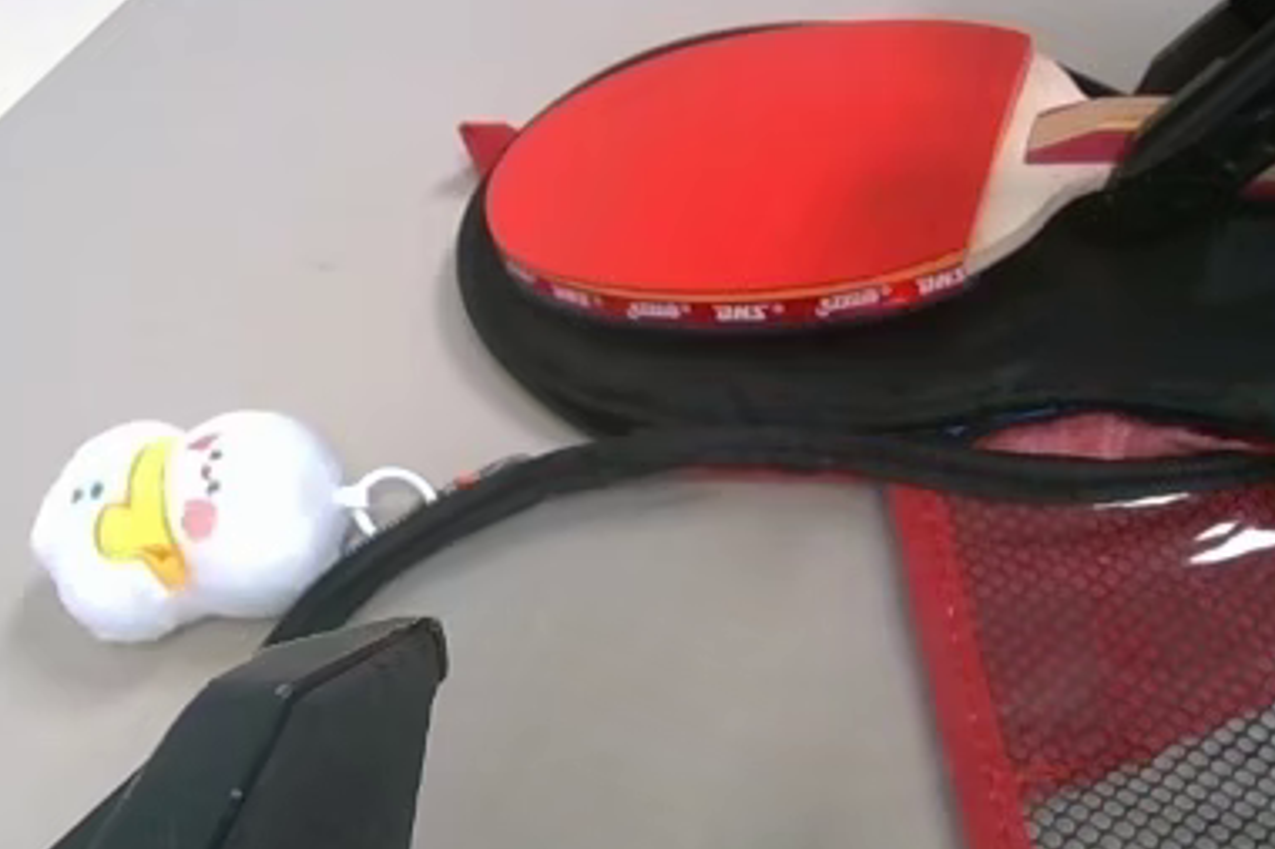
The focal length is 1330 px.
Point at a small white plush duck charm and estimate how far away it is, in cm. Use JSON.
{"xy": [166, 528], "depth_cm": 26.4}
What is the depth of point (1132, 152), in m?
0.290
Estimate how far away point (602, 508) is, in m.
0.291
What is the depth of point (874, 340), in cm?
30.0
